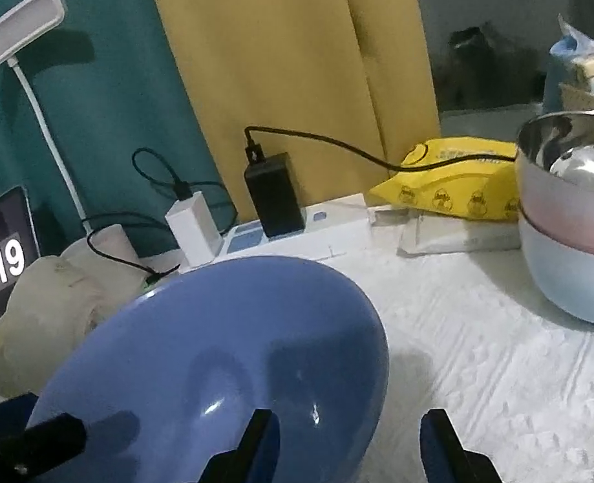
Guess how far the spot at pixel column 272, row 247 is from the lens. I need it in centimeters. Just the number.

34.9

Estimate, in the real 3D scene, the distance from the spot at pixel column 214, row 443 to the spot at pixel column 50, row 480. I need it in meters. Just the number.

0.091

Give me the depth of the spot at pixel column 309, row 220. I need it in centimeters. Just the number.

36.4

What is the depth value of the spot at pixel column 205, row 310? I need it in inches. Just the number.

8.0

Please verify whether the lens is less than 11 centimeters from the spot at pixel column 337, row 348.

No

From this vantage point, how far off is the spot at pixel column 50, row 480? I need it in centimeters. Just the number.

12.4

